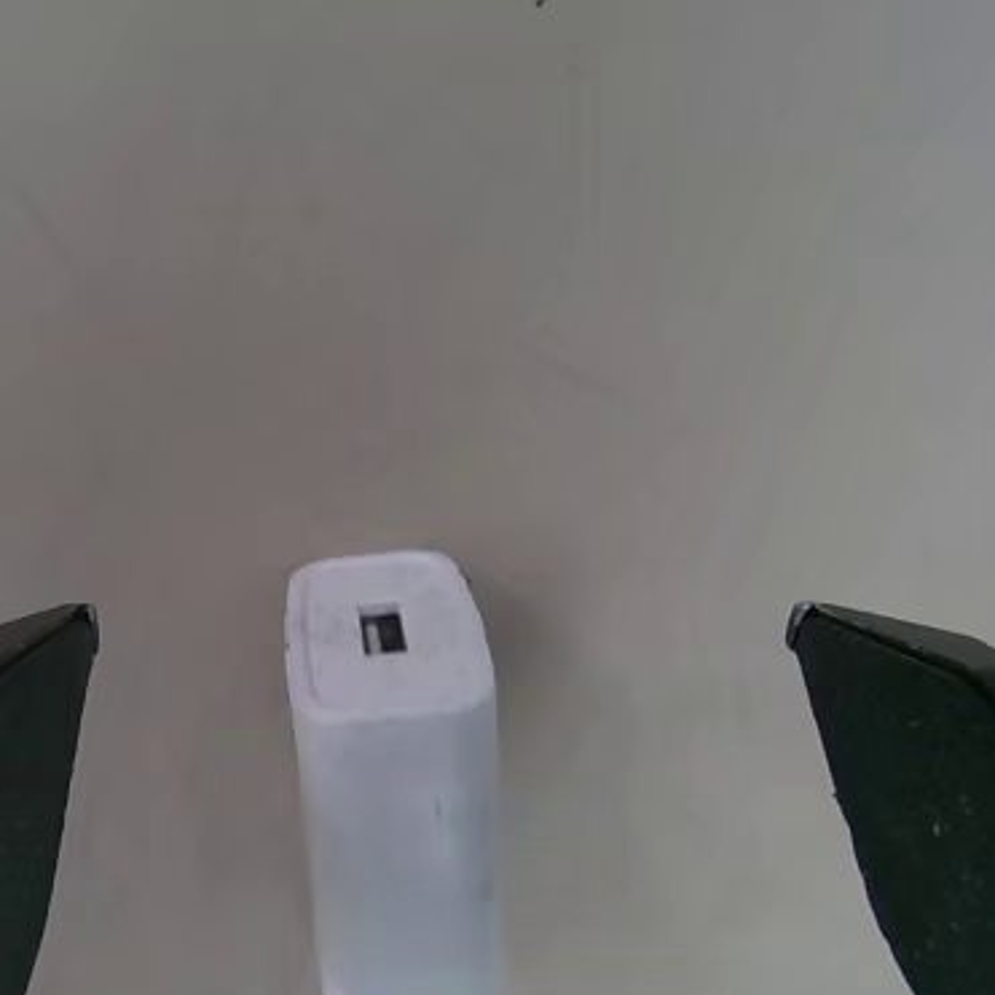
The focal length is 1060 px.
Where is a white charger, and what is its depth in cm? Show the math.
Position in the image: (387, 663)
Edge pixels: (303, 798), (495, 778)
Apparent size = √((495 - 303)² + (798 - 778)²) = 193 px
Actual size ≈ 2.1 cm
Depth = focal length · actual size / apparent size = 1060 · 2.1 / 193 = 11.5 cm
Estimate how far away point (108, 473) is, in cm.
12.8
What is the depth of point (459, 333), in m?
0.124
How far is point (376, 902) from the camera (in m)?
0.116
